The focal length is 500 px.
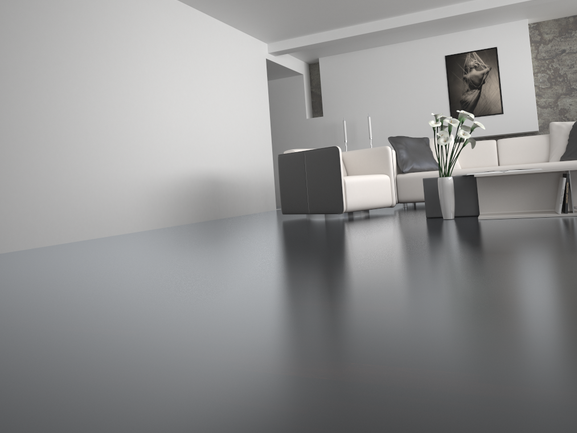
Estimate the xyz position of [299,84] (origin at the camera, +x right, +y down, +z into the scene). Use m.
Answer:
(0.20, -2.30, 8.58)

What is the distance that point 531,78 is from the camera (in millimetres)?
7037

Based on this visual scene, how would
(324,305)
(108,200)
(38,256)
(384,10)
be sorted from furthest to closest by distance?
(384,10), (108,200), (38,256), (324,305)

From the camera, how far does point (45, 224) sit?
388cm

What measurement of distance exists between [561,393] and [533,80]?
24.1ft

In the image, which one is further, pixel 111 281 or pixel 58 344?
pixel 111 281

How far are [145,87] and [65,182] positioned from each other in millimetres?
1374

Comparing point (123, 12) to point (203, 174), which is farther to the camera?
point (203, 174)

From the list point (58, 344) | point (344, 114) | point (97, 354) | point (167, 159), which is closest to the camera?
point (97, 354)

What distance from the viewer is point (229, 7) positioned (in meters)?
5.71

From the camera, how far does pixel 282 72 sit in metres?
8.28

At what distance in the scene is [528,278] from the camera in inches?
59.6

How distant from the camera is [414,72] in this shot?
7.72 meters

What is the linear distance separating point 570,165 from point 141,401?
5.08 meters

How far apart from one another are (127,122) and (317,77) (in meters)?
4.80

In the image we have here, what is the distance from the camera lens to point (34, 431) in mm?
753

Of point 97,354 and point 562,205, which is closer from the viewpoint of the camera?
point 97,354

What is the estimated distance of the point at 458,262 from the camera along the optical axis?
6.13 feet

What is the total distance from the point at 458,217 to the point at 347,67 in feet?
16.6

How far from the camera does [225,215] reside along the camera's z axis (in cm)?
617

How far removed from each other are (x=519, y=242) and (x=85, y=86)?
3611 millimetres

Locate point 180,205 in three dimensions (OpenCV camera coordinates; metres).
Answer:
(-1.15, -0.12, 5.37)

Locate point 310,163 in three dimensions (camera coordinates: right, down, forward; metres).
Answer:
(0.21, -0.51, 4.74)
